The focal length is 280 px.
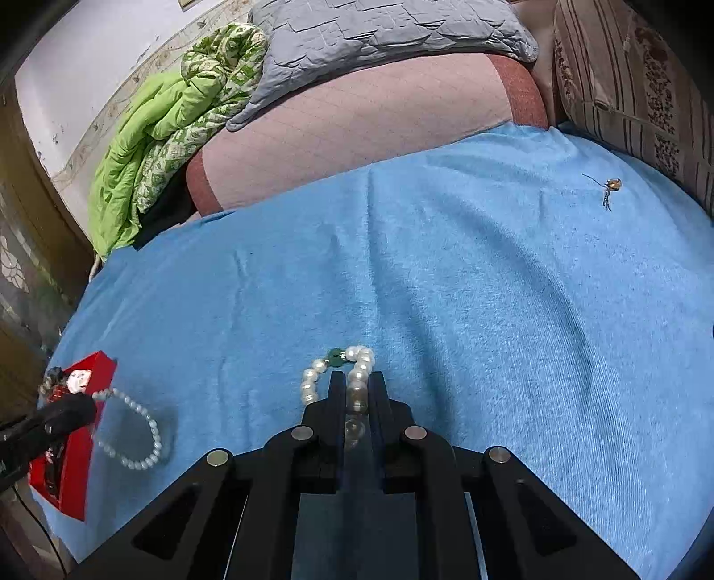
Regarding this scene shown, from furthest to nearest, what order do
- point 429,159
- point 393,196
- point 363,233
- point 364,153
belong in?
point 364,153 > point 429,159 > point 393,196 > point 363,233

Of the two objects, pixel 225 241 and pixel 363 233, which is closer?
pixel 363 233

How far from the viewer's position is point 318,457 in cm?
7.1

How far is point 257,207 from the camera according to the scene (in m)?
0.46

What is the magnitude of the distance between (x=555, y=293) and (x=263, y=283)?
0.26 metres

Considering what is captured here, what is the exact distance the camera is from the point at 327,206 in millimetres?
342

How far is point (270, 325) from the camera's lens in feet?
0.73

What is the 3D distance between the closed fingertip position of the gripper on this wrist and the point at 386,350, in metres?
0.04

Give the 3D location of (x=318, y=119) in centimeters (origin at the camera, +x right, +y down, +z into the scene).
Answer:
(-6.0, -33.8, 40.8)

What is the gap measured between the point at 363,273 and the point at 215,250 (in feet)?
0.92

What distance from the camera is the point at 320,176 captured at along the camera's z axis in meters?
0.47

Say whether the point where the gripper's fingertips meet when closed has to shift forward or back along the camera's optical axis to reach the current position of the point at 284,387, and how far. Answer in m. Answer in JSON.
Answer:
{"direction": "forward", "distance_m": 0.046}

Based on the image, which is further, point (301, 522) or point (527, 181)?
point (527, 181)

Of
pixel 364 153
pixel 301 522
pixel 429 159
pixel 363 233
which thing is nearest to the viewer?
pixel 301 522

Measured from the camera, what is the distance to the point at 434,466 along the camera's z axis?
0.06 meters

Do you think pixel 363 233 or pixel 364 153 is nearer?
pixel 363 233

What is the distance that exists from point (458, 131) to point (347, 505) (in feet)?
1.76

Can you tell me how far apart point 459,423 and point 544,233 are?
0.558ft

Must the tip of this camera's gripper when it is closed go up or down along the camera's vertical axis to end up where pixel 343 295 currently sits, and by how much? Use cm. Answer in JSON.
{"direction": "up", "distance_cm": 4.5}

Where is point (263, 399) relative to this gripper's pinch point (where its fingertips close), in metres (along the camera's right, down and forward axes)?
(-0.062, 0.027, 0.044)

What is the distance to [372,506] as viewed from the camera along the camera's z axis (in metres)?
0.11

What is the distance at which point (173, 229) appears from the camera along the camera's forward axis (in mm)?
550

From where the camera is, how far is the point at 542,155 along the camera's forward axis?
268mm

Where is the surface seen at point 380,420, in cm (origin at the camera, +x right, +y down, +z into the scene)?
(1.0, 3.8, 8.6)

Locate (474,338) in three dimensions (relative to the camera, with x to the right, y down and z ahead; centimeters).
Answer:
(7.3, 1.9, 15.1)

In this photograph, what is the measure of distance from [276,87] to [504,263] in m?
0.49

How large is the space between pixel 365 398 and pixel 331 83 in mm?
532
